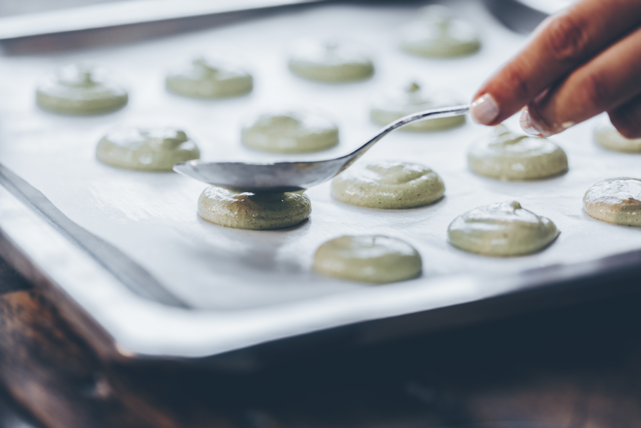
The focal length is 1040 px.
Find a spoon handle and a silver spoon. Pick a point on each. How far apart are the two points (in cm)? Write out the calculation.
Spoon handle: pixel (402, 123), depth ≈ 33.3 cm
Silver spoon: pixel (294, 169), depth ≈ 31.1 cm
Difference in the image plane ≈ 3.8 cm
Depth difference = 33.3 - 31.1 = 2.2 cm
Straight-line distance = √(difference in the image plane² + depth difference²) = √(3.8² + 2.2²) = 4.4 cm
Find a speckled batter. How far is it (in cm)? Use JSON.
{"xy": [388, 185], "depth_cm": 36.0}
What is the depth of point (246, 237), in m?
0.329
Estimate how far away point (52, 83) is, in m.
0.452
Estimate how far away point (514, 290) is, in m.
0.267
